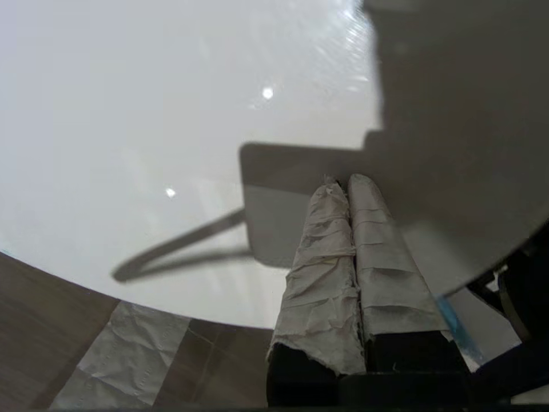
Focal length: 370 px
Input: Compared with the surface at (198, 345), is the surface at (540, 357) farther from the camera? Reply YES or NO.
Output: NO
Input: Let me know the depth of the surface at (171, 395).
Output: 0.592m
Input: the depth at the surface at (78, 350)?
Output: 0.537m
